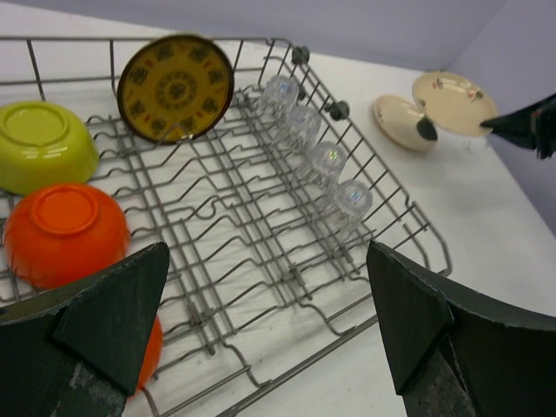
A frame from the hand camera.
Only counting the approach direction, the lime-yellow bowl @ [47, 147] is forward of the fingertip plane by 19 cm.
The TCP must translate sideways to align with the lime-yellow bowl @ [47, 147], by 23 cm to the left.
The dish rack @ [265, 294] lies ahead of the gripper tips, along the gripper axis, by 11 cm.
